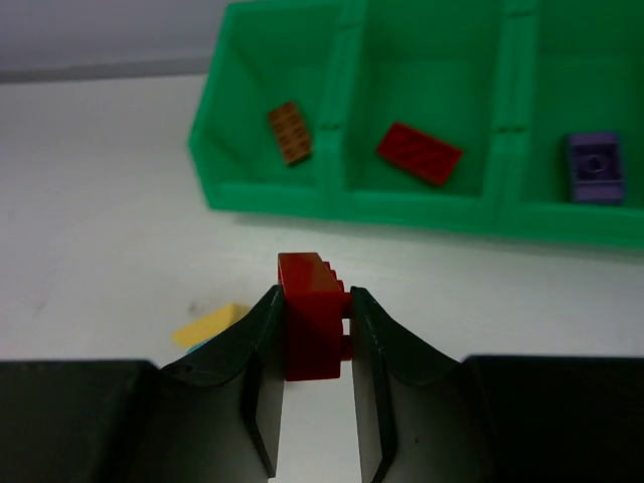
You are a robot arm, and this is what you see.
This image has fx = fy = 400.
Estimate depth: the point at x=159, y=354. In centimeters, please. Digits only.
37.1
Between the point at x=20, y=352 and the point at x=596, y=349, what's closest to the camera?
point at x=596, y=349
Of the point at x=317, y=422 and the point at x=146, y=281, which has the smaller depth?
point at x=317, y=422
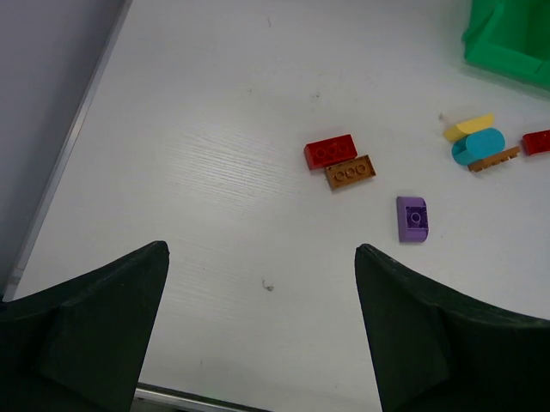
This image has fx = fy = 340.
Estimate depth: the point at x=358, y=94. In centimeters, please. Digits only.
48.3
